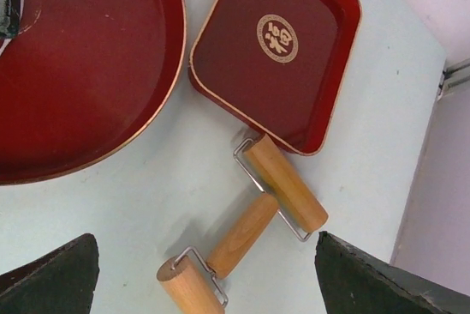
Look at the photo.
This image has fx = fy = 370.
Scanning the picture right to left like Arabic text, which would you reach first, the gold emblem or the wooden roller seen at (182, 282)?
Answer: the gold emblem
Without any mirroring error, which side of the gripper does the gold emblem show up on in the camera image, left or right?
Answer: right
